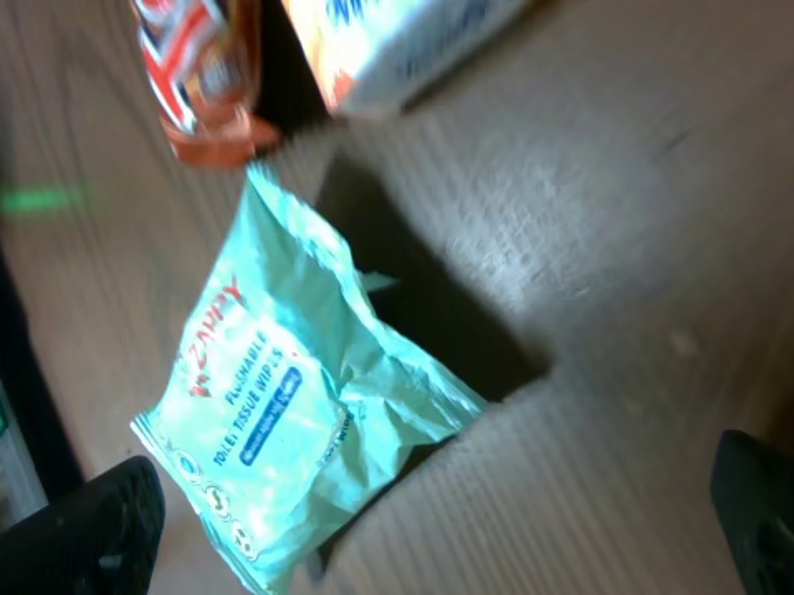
[request] Should the TCP slide left or right to align with the wipes pack at pixel (301, 405)?
[reply] Confirmed: left.
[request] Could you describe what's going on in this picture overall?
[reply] A crinkled teal packet of Zappy flushable toilet tissue wipes lies on a dark brown wood-grain surface. Behind it, near the top edge, are a shiny orange-red wrapper and part of a white and orange package with blue lettering. Dark gripper fingers show at the lower left and lower right corners.
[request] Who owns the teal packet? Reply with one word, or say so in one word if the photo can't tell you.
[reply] Unknown
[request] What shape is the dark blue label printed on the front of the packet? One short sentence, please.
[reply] It is a long, narrow rectangle.
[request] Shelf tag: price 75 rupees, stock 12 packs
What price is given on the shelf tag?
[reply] 75 rupees
